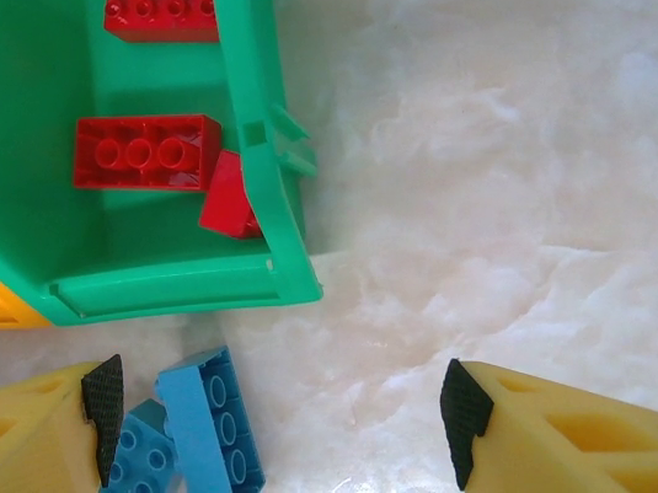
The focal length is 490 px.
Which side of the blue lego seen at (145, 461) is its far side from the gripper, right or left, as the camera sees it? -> left
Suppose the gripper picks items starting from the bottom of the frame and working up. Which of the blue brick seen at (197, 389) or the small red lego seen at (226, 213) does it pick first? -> the blue brick
